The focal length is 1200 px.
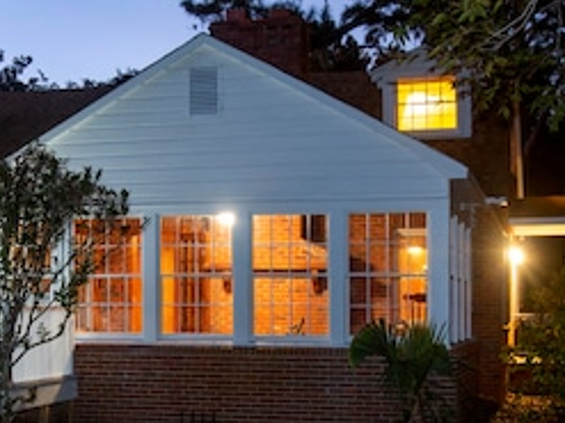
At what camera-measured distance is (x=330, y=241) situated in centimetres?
1587

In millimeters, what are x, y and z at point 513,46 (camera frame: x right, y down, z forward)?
(1934, -1383, 10426)

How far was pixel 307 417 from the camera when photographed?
15750mm

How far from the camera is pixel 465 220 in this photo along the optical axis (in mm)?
18201

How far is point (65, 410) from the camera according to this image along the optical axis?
1653 centimetres

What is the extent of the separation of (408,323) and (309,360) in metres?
1.38

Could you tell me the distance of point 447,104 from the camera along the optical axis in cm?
2016

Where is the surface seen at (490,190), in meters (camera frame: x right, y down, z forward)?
(3.31, -0.32, 19.64)

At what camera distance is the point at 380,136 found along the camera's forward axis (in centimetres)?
1575

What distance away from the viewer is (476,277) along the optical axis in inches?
773

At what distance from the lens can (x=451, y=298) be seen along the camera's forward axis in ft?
53.4

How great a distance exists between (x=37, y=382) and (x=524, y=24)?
31.1 feet

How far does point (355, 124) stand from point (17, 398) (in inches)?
219

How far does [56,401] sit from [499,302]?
8.62 m

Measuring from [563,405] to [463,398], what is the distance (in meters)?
1.43

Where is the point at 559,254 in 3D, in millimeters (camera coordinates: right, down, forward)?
(8208, 1317, 36731)

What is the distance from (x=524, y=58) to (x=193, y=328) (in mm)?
8318

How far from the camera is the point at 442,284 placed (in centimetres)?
1553
